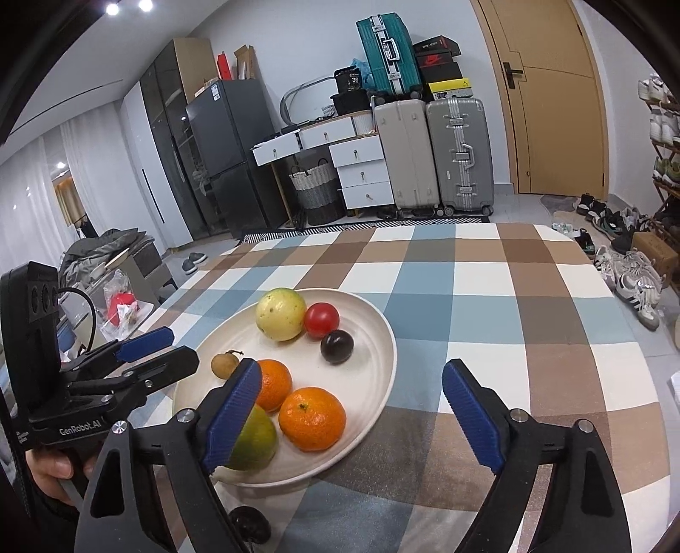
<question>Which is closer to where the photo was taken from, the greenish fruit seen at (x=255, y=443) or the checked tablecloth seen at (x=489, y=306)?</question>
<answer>the greenish fruit</answer>
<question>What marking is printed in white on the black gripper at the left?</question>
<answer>GenRobot.AI</answer>
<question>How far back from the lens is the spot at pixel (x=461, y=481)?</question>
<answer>12.1 cm</answer>
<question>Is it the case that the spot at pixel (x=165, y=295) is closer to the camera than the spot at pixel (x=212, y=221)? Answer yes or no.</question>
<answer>yes</answer>
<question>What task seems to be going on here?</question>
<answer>Someone seems to be using hand-held grippers to pick up or arrange fruit on a plate.</answer>
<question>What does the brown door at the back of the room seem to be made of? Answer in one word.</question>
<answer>Wood</answer>
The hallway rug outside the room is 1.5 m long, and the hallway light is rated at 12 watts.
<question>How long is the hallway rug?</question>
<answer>The hallway rug is 1.5 m long.</answer>
